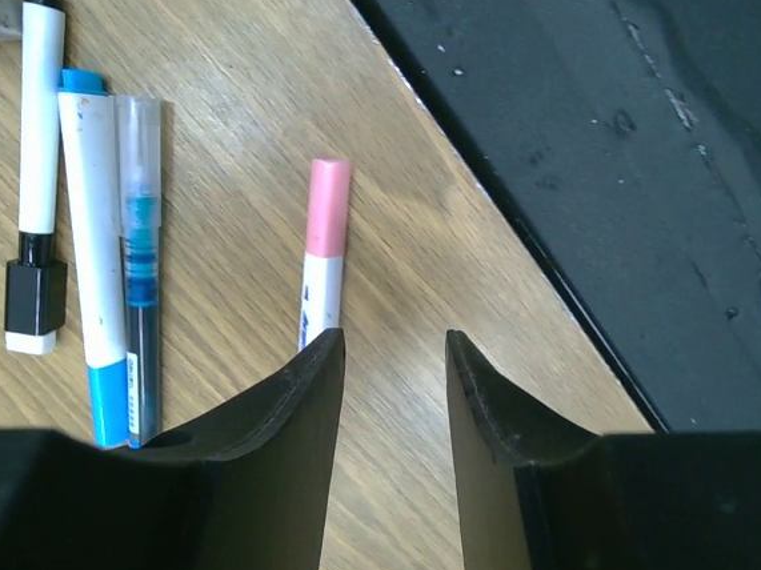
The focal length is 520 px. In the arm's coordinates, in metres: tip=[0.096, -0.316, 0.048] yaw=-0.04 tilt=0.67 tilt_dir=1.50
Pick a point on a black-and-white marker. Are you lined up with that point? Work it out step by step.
Black-and-white marker: pixel (37, 163)
Where the gripper would land if it went straight down: (396, 308)
Gap right in the image ≈ -0.108 m
Gap up in the image ≈ 0.051 m
Image right, in the arm's axes = (cos(yaw), sin(yaw)) = (cos(-0.04), sin(-0.04)) = (0.999, -0.040)
Image up, in the arm's axes = (-sin(yaw), cos(yaw)) = (0.040, 0.999)
Move = gap right · image right + gap up · image up = -0.108 · (0.999, -0.040) + 0.051 · (0.040, 0.999) = (-0.106, 0.055) m
Goal = tip + move = (0.096, -0.316) + (-0.106, 0.055) = (-0.010, -0.261) m
Distance to move = √((-0.106)² + 0.055²) = 0.119 m
Lined up (within 0.02 m)? 0.119 ≥ 0.02, so no
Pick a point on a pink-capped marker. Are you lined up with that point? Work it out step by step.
Pink-capped marker: pixel (324, 236)
Where the gripper would land if it went straight down: (396, 308)
Gap right in the image ≈ -0.022 m
Gap up in the image ≈ 0.027 m
Image right, in the arm's axes = (cos(yaw), sin(yaw)) = (cos(-0.04), sin(-0.04)) = (0.999, -0.040)
Image up, in the arm's axes = (-sin(yaw), cos(yaw)) = (0.040, 0.999)
Move = gap right · image right + gap up · image up = -0.022 · (0.999, -0.040) + 0.027 · (0.040, 0.999) = (-0.021, 0.028) m
Goal = tip + move = (0.096, -0.316) + (-0.021, 0.028) = (0.075, -0.288) m
Distance to move = √((-0.021)² + 0.028²) = 0.035 m
Lined up (within 0.02 m)? 0.035 ≥ 0.02, so no
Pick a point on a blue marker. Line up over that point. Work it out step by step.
Blue marker: pixel (91, 296)
Where the gripper would land if it went straight down: (396, 308)
Gap right in the image ≈ -0.097 m
Gap up in the image ≈ 0.008 m
Image right, in the arm's axes = (cos(yaw), sin(yaw)) = (cos(-0.04), sin(-0.04)) = (0.999, -0.040)
Image up, in the arm's axes = (-sin(yaw), cos(yaw)) = (0.040, 0.999)
Move = gap right · image right + gap up · image up = -0.097 · (0.999, -0.040) + 0.008 · (0.040, 0.999) = (-0.097, 0.012) m
Goal = tip + move = (0.096, -0.316) + (-0.097, 0.012) = (-0.001, -0.304) m
Distance to move = √((-0.097)² + 0.012²) = 0.098 m
Lined up already (within 0.02 m)? 0.098 ≥ 0.02, so no
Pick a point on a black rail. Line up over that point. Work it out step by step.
Black rail: pixel (680, 148)
Where the gripper would land if it went straight down: (396, 308)
Gap right in the image ≈ 0.096 m
Gap up in the image ≈ 0.055 m
Image right, in the arm's axes = (cos(yaw), sin(yaw)) = (cos(-0.04), sin(-0.04)) = (0.999, -0.040)
Image up, in the arm's axes = (-sin(yaw), cos(yaw)) = (0.040, 0.999)
Move = gap right · image right + gap up · image up = 0.096 · (0.999, -0.040) + 0.055 · (0.040, 0.999) = (0.098, 0.051) m
Goal = tip + move = (0.096, -0.316) + (0.098, 0.051) = (0.194, -0.265) m
Distance to move = √(0.098² + 0.051²) = 0.110 m
Lined up already (within 0.02 m)? 0.110 ≥ 0.02, so no
